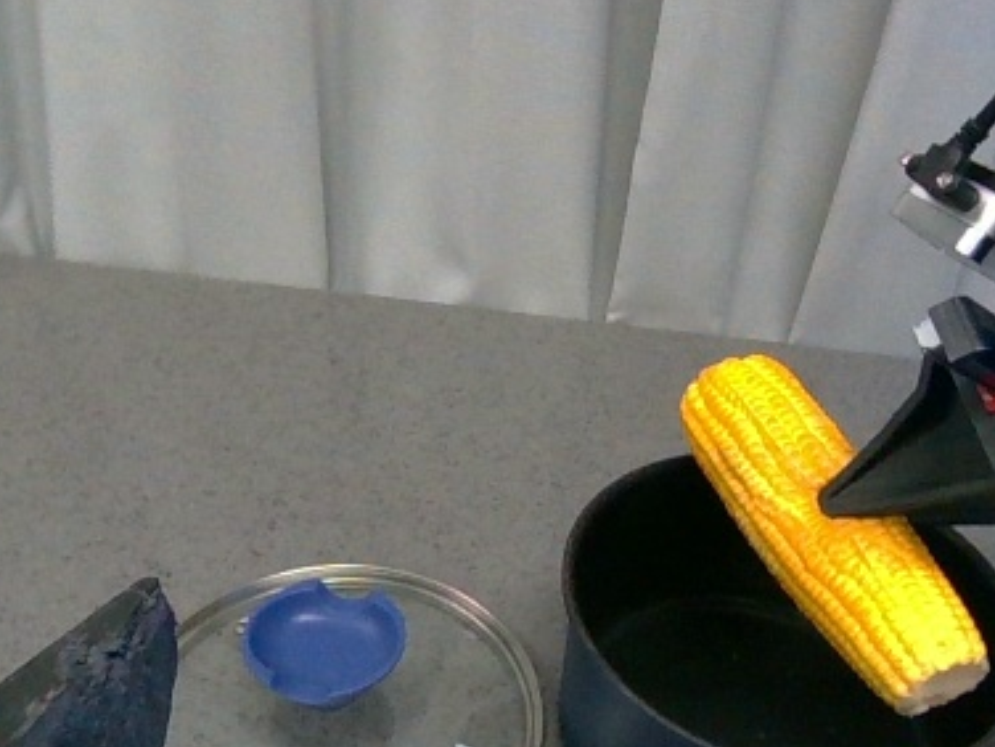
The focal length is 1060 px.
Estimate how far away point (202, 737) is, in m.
0.421
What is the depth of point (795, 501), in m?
0.363
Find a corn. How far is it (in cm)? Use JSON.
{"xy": [866, 578], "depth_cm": 33.9}
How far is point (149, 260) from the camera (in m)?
0.750
